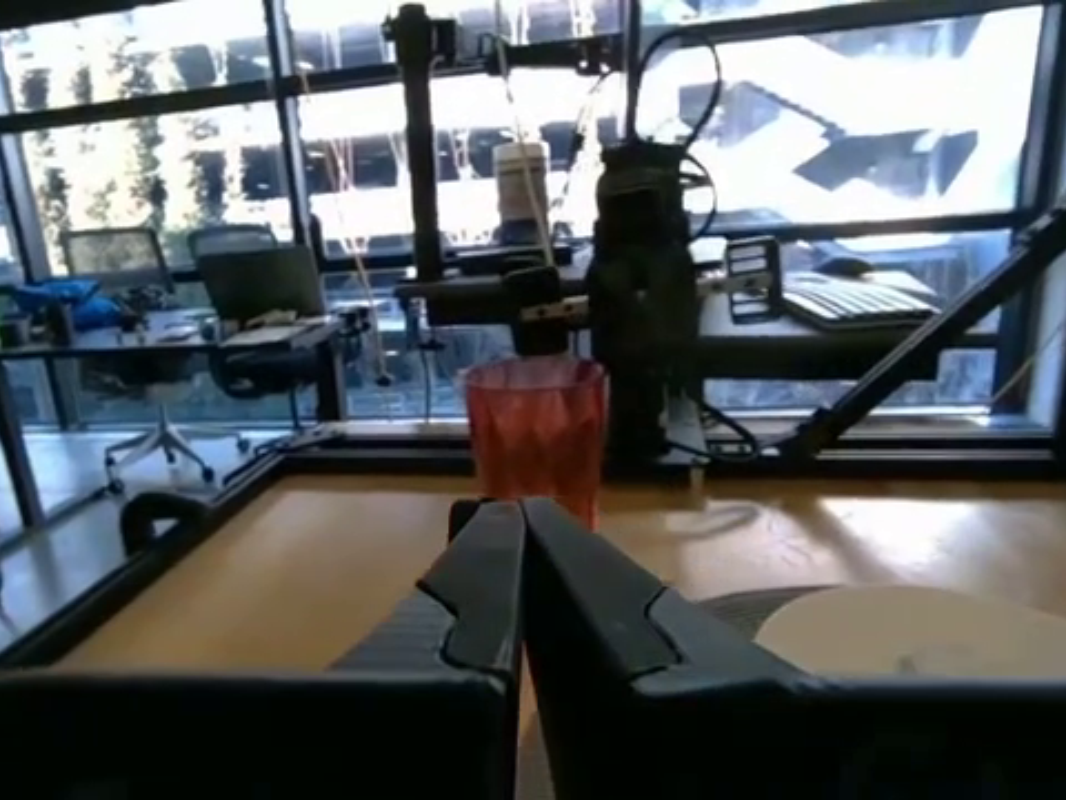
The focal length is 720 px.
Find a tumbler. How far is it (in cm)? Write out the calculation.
Location: (536, 434)
Edge pixels: (471, 442), (602, 442)
Size in the image = 602 − 471 = 131 px
Physical size ≈ 8.4 cm
Depth = focal length × physical size / size in the image = 720 × 8.4 / 131 = 46.2 cm
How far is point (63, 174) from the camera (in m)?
3.355
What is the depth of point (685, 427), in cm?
67.4
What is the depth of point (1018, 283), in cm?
55.8
